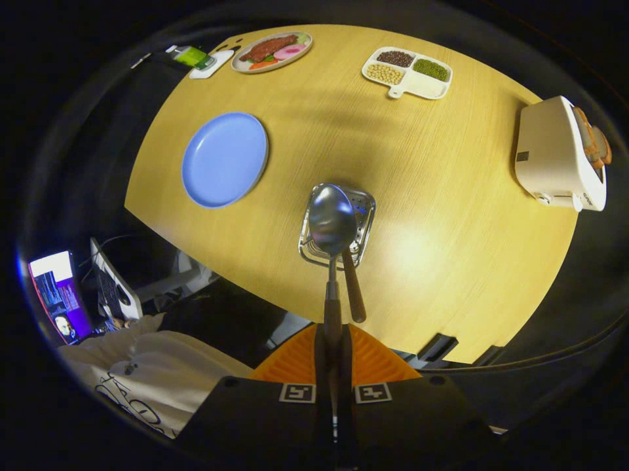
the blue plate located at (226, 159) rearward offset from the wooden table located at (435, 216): 7.1 centimetres.
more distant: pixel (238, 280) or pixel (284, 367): Pixel (238, 280).
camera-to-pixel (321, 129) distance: 32.0 centimetres.
